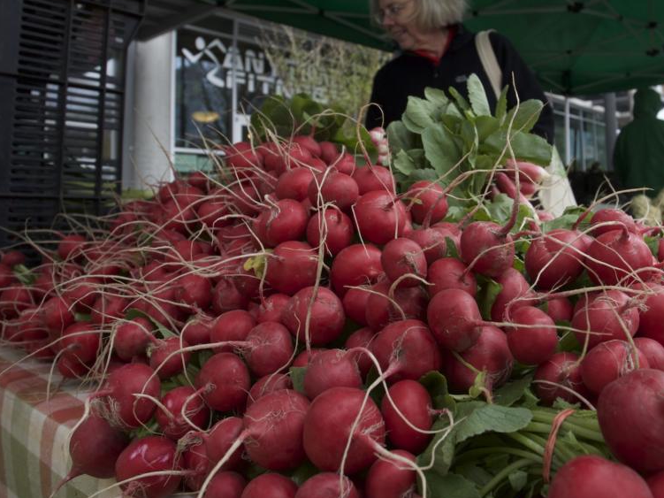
[INFO] distance camera to the spot at pixel x=83, y=461: 99.9 centimeters.
[INFO] the black jacket z distance from camera: 187.2 centimeters.
[INFO] the spot at pixel x=345, y=309 range from camera: 102.2 centimeters.
[INFO] measured depth of the woman with blonde hair: 192.6 centimeters.
[INFO] Euclidean the spot at pixel x=594, y=321–the black jacket at x=454, y=76: 113.4 centimeters.
[INFO] camera-to-spot at pixel x=594, y=321 distance: 90.6 centimeters.
